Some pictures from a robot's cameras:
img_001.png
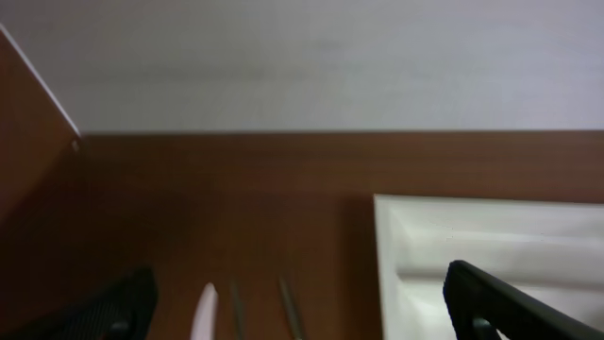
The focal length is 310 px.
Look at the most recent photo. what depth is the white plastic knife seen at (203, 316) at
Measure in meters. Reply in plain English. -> It's about 0.372 m away.
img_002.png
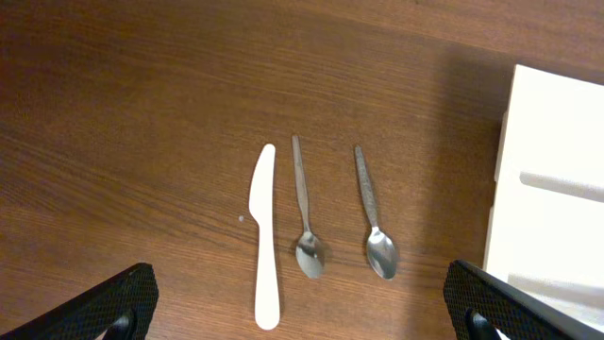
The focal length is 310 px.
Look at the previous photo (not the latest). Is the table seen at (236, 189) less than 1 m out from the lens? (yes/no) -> Yes
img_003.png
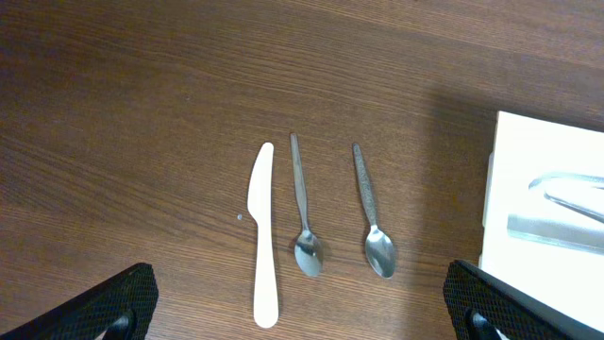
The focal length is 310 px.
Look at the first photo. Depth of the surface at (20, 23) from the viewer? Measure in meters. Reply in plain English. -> The camera is 0.483 m from the surface at (20, 23).
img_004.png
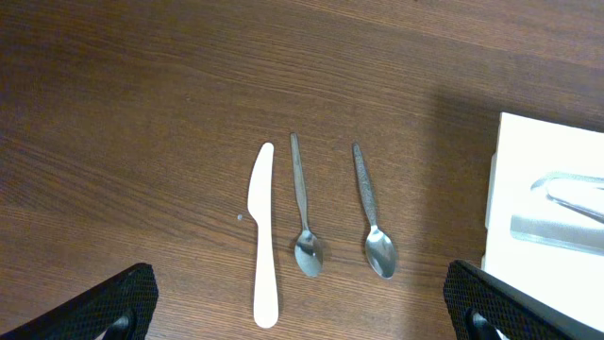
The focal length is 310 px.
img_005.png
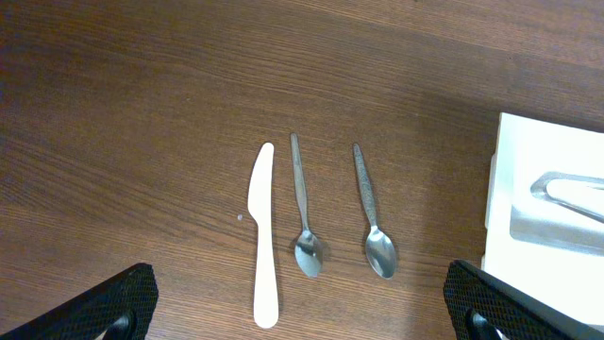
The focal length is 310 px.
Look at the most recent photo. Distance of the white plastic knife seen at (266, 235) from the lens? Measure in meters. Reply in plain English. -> 0.296 m from the camera.
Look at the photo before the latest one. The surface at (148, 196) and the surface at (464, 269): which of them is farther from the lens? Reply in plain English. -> The surface at (148, 196), I'd say.
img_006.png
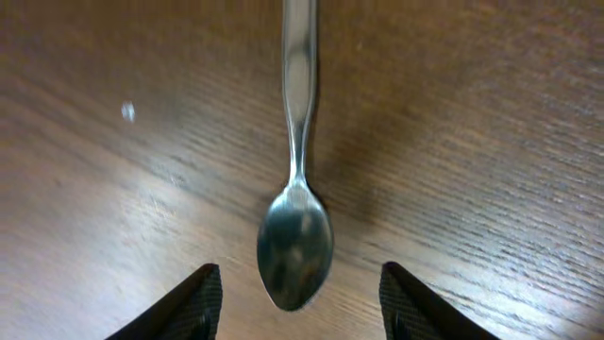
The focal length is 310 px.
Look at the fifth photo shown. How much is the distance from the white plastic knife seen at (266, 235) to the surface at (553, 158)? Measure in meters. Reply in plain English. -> They're about 0.297 m apart.
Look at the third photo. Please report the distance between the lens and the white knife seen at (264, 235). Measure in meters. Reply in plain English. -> I'd estimate 0.296 m.
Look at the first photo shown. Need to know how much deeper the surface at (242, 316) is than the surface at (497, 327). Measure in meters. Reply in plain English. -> Around 0.299 m, I think.
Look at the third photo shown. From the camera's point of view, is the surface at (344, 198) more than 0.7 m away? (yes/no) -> No
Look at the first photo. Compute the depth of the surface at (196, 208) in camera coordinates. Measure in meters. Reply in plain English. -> Estimated at 0.487 m.
